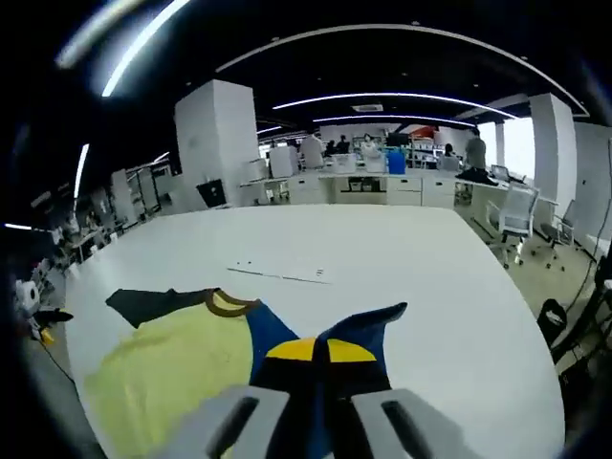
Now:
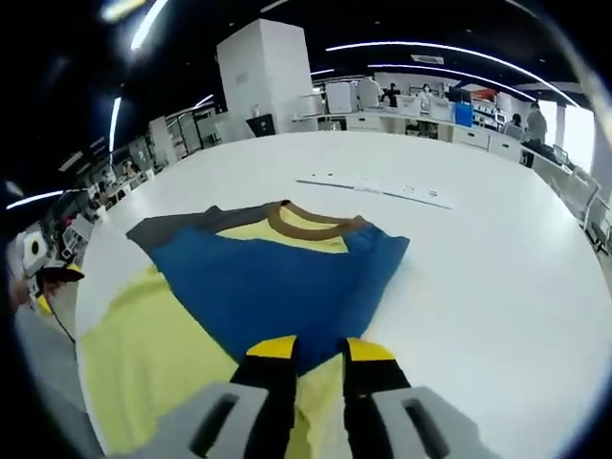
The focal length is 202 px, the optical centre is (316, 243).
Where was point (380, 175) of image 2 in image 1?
[286, 259]
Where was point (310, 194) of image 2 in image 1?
[234, 281]
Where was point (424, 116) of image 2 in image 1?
[359, 170]
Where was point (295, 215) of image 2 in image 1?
[222, 299]
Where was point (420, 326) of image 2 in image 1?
hidden
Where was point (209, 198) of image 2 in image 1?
[167, 279]
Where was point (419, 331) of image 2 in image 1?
hidden
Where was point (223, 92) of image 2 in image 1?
[178, 153]
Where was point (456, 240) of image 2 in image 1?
[323, 309]
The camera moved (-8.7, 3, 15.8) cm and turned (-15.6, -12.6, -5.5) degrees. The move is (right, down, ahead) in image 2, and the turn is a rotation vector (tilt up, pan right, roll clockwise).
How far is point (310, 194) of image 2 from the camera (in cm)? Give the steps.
Same point in image 1: (234, 281)
Lens distortion: too large to triangulate
Depth by eye: about 34.0 cm
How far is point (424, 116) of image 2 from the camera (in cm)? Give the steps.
Same point in image 1: (359, 170)
Lens distortion: too large to triangulate
Depth by eye: about 160.0 cm
